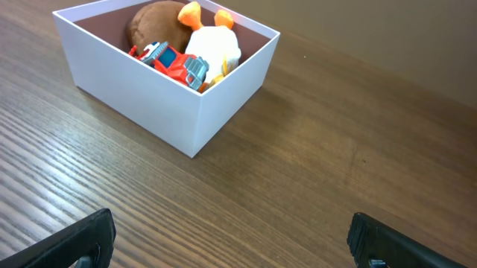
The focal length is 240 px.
Q1. How far should I advance the hand so its fingertips are level with the brown plush near (154, 25) (millimeters)? Just the number.
A1. 263

Q2. If the end effector should aim straight at the brown plush near (154, 25), what in-plane move is needed (millimeters)? Just the number. Count right and up as positive.
A2. [-106, 69]

